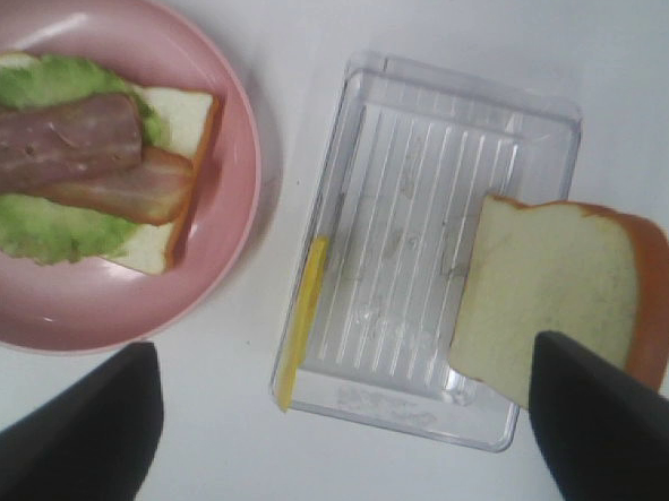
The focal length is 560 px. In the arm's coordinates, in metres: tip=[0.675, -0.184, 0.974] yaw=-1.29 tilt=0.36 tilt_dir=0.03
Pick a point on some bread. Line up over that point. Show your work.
Bread: at (576, 269)
Spot straight below the gripper: (305, 289)
Offset right in the image ≈ 0.119 m
Offset up in the image ≈ 0.011 m
Image right, in the arm's axes = (cos(yaw), sin(yaw)) = (cos(-1.29), sin(-1.29)) = (0.277, -0.961)
Image up, in the arm's axes = (-sin(yaw), cos(yaw)) = (0.961, 0.277)
Move = offset right × image right + offset up × image up = 0.119 × (0.277, -0.961) + 0.011 × (0.961, 0.277) = (0.044, -0.111) m
Target = tip + move = (0.675, -0.184) + (0.044, -0.111) = (0.719, -0.295) m
Length of the move = √(0.044² + (-0.111)²) = 0.119 m
Lined up before the move (within 0.02 m)? 0.119 ≥ 0.02, so no
